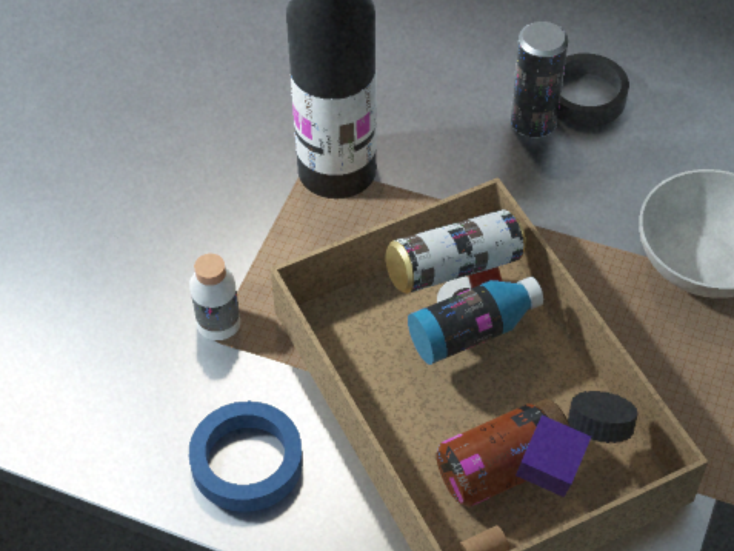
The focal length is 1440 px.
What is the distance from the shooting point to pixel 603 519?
127.3 cm

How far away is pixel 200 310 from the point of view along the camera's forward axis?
1.43 metres

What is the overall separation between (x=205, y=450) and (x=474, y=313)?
28.7cm

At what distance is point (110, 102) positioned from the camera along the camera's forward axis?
5.478 feet

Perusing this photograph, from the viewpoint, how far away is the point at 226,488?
4.379 feet

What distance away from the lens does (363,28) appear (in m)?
1.40

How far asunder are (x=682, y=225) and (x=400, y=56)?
401 millimetres

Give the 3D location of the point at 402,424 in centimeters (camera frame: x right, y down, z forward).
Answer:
(3.5, 14.5, 139.9)

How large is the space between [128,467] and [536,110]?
0.59 meters

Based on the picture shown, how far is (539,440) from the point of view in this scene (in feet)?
4.15

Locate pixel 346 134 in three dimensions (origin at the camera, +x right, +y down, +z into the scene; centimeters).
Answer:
(-2.1, -14.6, 149.8)

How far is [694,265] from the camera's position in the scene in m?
1.51

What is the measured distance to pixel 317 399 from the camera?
142.1 cm

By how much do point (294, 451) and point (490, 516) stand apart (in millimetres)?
193

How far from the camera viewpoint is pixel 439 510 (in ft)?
4.40

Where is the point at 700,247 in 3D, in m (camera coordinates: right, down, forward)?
(0.355, -0.030, 1.526)

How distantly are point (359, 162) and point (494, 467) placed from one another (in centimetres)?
39.9
